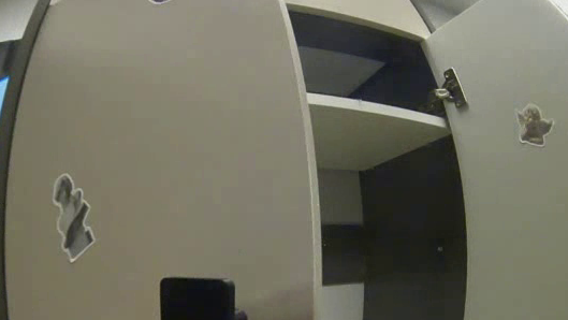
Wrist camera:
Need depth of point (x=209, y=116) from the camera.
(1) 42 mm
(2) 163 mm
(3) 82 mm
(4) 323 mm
2
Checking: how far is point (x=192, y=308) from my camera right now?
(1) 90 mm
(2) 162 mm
1
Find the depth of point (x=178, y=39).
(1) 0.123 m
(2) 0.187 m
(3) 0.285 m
2
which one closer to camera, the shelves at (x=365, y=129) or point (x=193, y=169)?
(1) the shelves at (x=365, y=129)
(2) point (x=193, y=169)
2
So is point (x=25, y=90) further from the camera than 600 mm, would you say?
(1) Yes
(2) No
2
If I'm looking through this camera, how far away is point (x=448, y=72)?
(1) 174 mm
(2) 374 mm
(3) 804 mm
2
